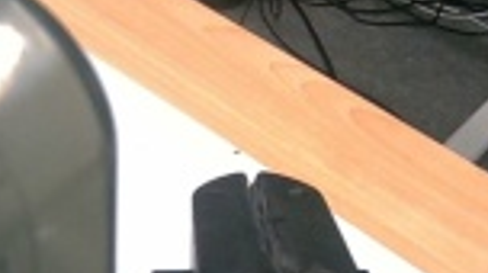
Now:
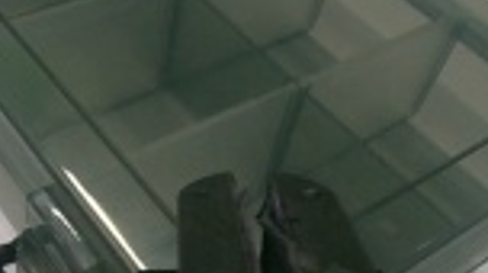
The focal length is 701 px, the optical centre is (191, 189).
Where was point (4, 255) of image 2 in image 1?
out of view
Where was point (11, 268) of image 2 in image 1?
out of view
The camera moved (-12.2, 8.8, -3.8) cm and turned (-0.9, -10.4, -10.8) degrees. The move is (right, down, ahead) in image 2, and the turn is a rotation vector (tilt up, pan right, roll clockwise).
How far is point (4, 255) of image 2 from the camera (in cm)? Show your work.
Same point in image 1: out of view, so can't triangulate
Depth by eye ≈ 13.7 cm
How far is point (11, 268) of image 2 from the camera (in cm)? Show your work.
Same point in image 1: out of view, so can't triangulate
Depth by eye ≈ 13.9 cm
